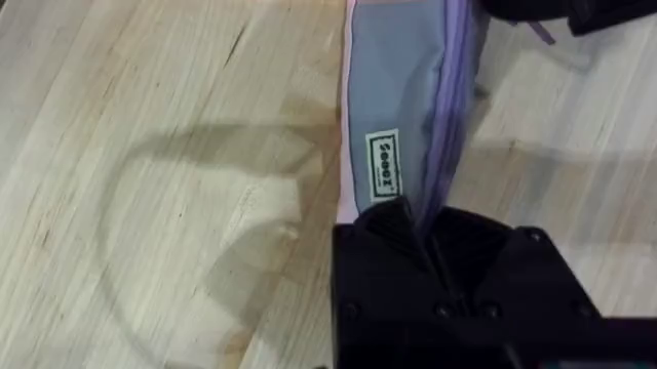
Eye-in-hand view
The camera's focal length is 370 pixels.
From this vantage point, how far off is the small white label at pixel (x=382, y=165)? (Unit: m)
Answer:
Approx. 0.197 m
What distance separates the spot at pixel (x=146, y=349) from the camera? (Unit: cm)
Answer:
Approx. 24.3 cm
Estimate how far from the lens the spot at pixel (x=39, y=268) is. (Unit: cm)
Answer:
Approx. 23.7 cm
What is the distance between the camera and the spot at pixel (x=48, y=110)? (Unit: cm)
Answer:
Approx. 24.2 cm
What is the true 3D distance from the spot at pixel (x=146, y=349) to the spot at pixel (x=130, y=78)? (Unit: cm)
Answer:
Approx. 17.8 cm
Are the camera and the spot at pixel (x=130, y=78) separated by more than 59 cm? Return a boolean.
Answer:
False
